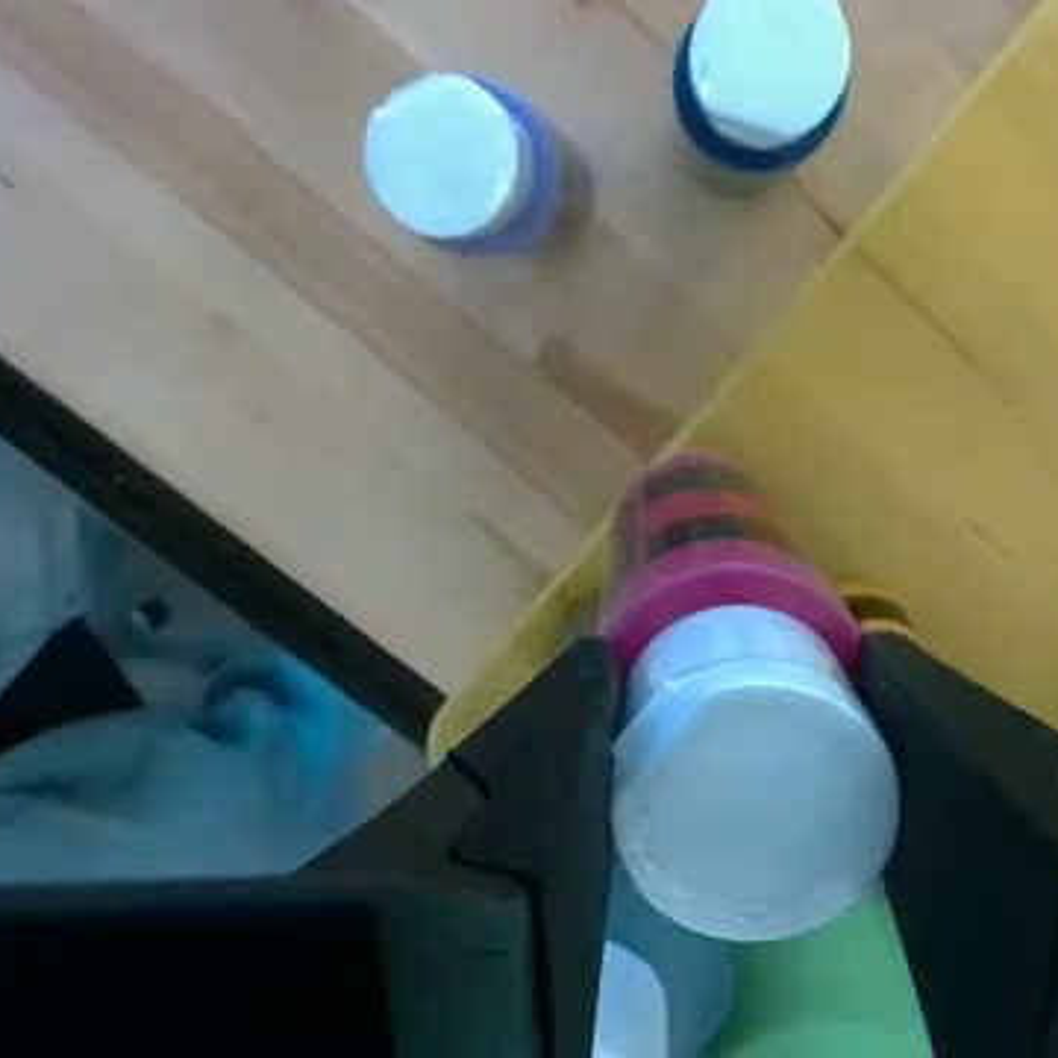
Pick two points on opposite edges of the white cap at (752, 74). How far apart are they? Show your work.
True size ≈ 2.6 cm
Endpoints: (692, 74), (847, 74)
Apparent size = 847 − 692 = 155 px
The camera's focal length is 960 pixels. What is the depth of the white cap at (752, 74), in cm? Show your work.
Distance from the camera = focal length × true size ÷ apparent size = 960 × 2.6 ÷ 155 = 16.1 cm
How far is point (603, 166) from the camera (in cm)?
25.6
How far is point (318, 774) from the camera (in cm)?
60.6
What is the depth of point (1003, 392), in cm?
27.0
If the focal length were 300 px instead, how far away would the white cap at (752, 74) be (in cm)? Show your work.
Distance from the camera = focal length × true size ÷ apparent size = 300 × 2.6 ÷ 155 = 5.0 cm
